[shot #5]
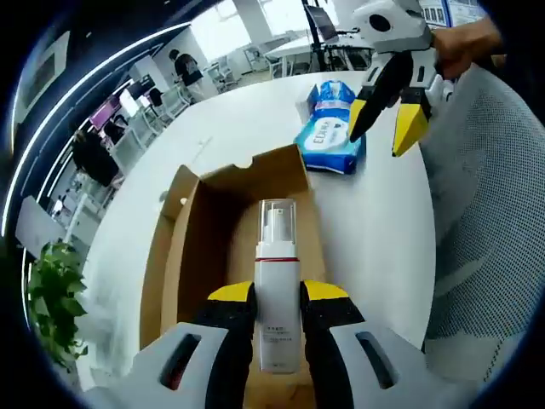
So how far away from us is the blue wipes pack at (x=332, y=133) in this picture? Its depth is about 29.4 cm.
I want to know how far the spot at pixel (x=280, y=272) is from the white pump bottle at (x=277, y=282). Estimated: 0.7 cm.
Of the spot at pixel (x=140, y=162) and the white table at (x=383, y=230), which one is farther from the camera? Farther: the spot at pixel (x=140, y=162)
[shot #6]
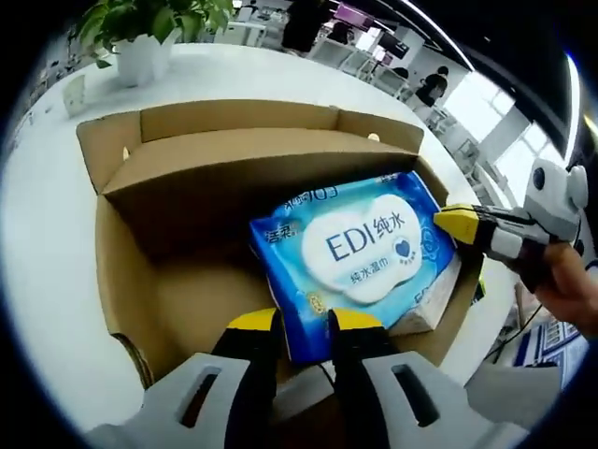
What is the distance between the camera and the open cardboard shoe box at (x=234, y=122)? It's 21.4 cm away.
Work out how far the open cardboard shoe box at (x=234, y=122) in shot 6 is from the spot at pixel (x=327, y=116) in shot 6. Roughly 15.0 cm in a straight line.
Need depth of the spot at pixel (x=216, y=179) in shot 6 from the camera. Around 9.8 cm.
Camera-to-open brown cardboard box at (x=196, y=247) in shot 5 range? Looks like 21.6 cm.
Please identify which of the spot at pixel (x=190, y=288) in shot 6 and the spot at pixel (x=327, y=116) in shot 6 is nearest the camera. Going with the spot at pixel (x=190, y=288) in shot 6.
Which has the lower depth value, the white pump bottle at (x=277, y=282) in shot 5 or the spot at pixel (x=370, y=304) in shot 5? The white pump bottle at (x=277, y=282) in shot 5, by the look of it.
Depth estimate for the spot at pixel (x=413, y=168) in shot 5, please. About 24.1 cm.
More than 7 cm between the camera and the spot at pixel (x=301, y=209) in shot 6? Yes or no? Yes
